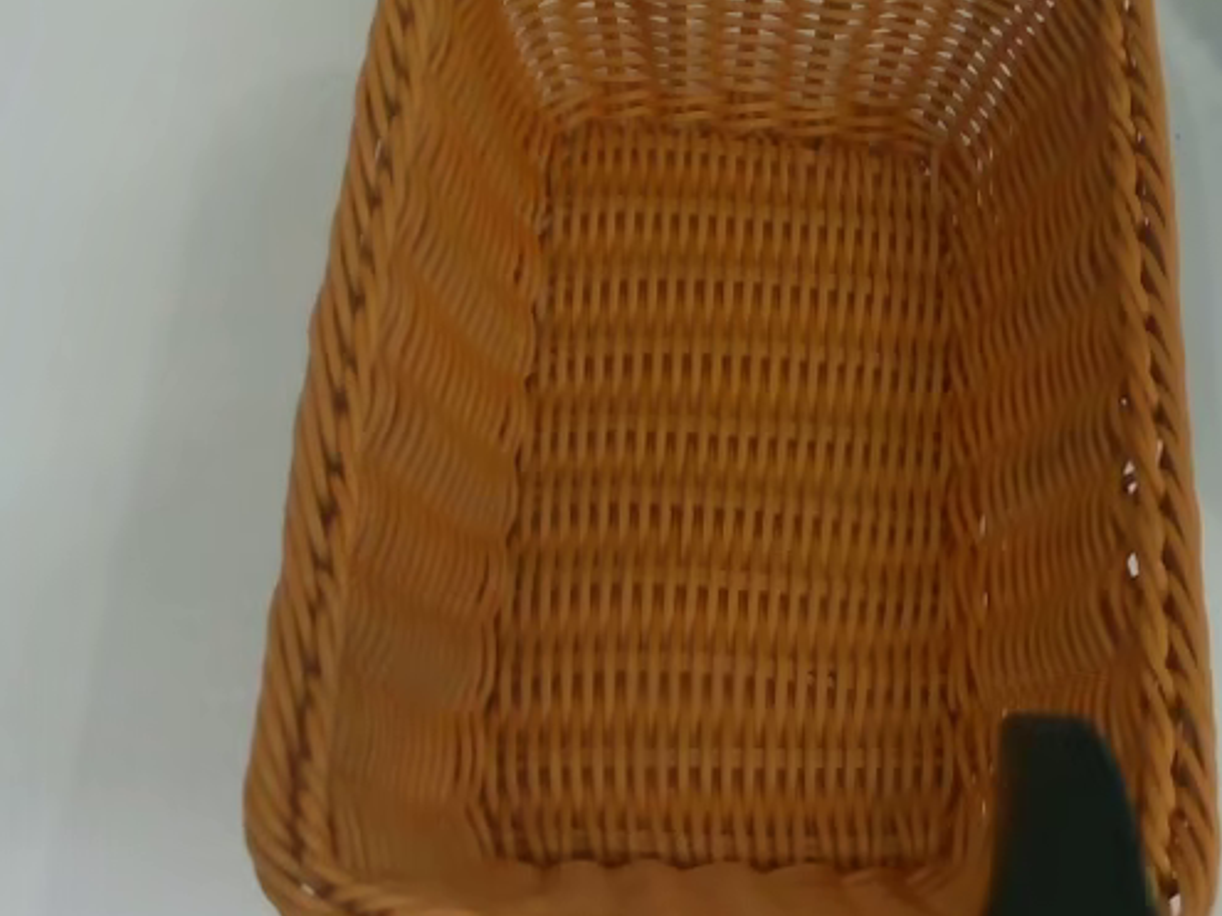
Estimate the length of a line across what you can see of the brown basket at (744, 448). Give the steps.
True size ≈ 20.1 cm
Opposite edges: (297, 450), (1186, 450)
Size in the image = 1186 − 297 = 889 px
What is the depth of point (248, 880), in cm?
37.5
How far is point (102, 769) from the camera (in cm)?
38.0
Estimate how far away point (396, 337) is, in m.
0.35
